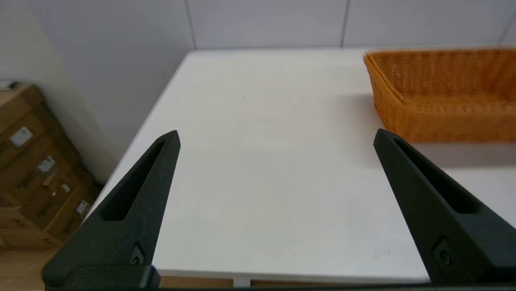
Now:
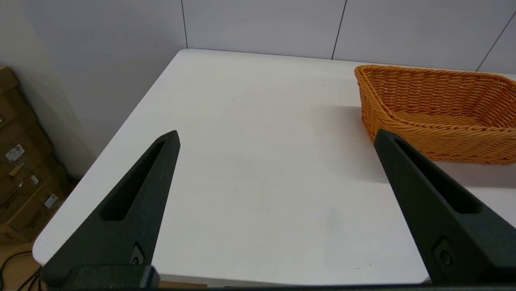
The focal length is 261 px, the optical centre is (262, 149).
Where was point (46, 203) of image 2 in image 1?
[78, 209]
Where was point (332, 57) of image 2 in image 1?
[341, 44]
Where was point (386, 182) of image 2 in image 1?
hidden
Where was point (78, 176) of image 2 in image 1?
[103, 182]
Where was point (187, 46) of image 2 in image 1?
[195, 47]
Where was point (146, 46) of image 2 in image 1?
[156, 52]
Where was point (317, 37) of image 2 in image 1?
[323, 26]
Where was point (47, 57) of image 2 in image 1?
[66, 71]
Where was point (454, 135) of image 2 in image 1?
[472, 116]
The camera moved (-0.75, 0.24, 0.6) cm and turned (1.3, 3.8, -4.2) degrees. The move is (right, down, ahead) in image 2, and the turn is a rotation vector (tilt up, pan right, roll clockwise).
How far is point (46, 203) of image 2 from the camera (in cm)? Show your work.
Match in image 1: (78, 209)
Lens distortion: small
Corrected for the turn = (78, 209) rotated by (-1.3, -3.8, 4.2) degrees = (45, 203)
Parallax in x = 45 - 46 = -1 px, too small to triangulate
Depth by eye ~ 104.1 cm
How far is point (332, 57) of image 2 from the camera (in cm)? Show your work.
Match in image 1: (341, 44)
Lens distortion: small
Corrected for the turn = (341, 44) rotated by (-1.3, -3.8, 4.2) degrees = (329, 58)
Parallax in x = 329 - 332 = -3 px, too small to triangulate
Depth by eye ~ 70.7 cm
